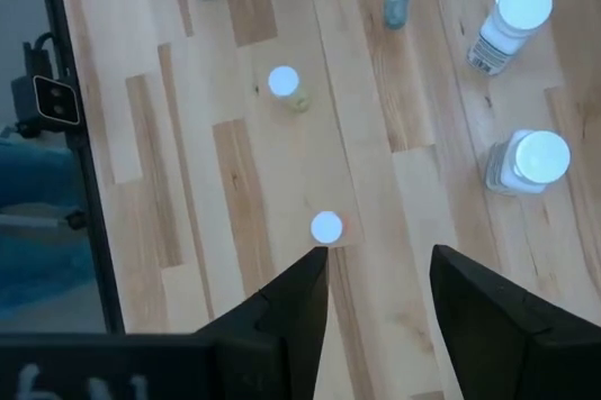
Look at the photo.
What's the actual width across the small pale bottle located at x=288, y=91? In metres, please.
Roughly 0.024 m.
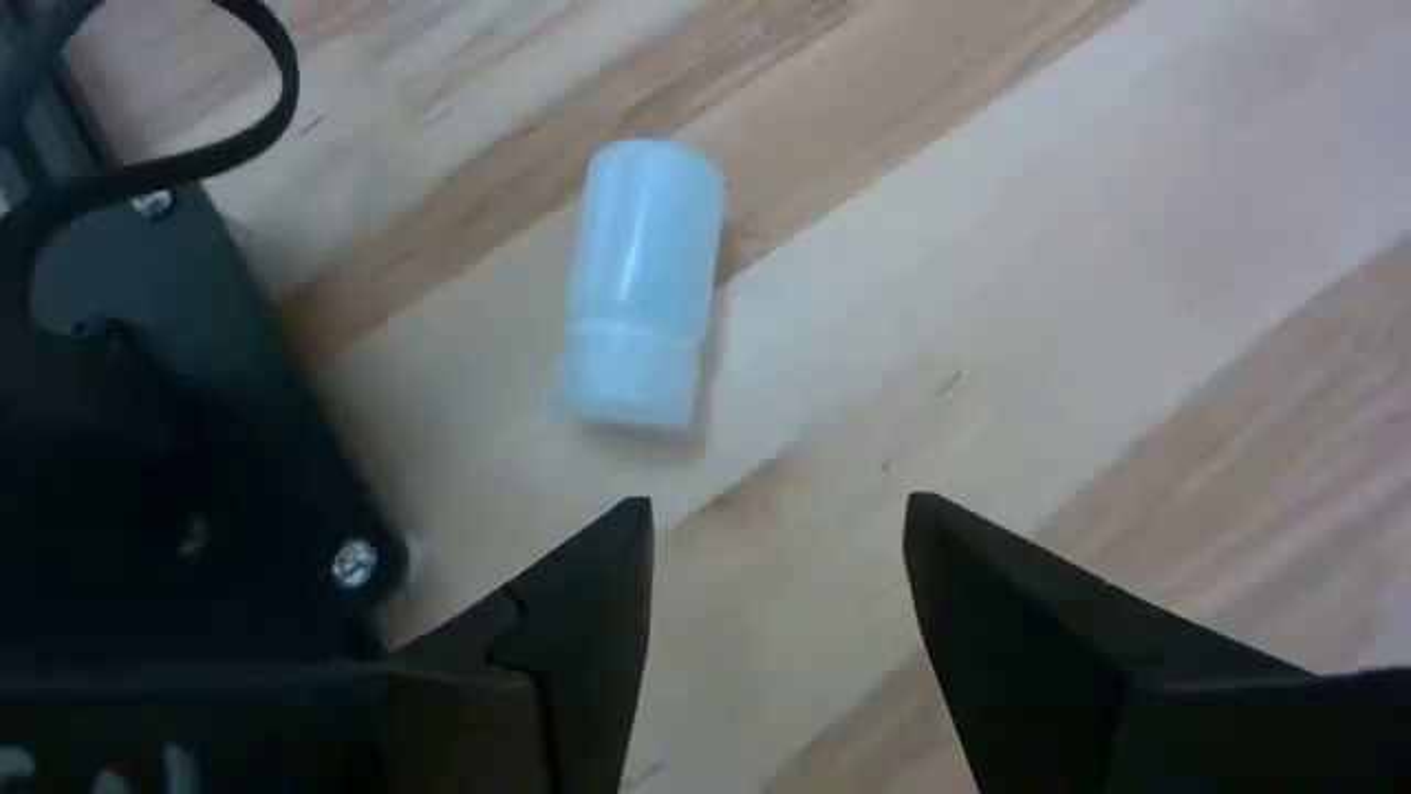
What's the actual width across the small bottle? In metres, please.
Roughly 0.033 m.
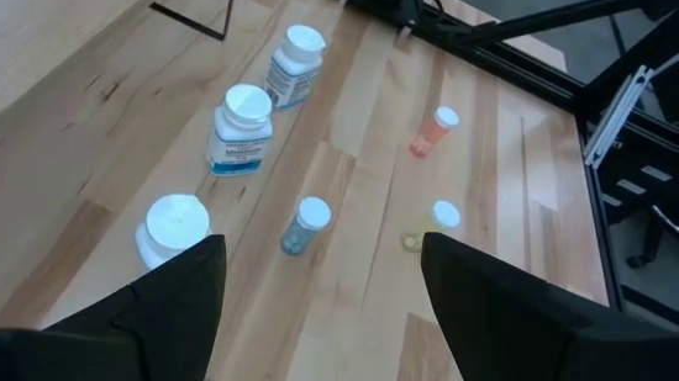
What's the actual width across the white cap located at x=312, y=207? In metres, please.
Roughly 0.026 m.
